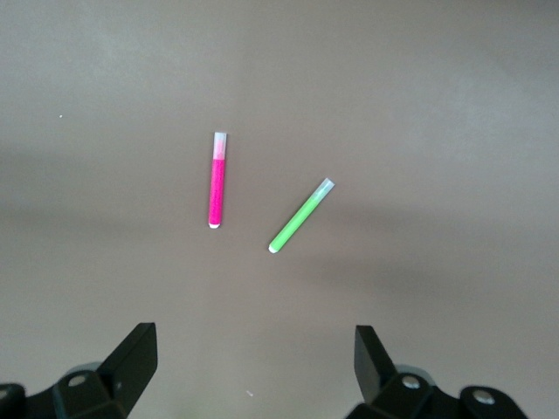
**If you walked around to the far side and faced the camera, would the lime green pen at pixel column 301, row 216 be on your left or right relative to the magenta pen at pixel column 217, row 181?
a. right
b. left**
b

**If the gripper pulled the magenta pen at pixel column 217, row 181 sideways toward itself, which way would the magenta pen at pixel column 217, row 181 slide, right or left, from the camera's view?
a. right
b. left**
a

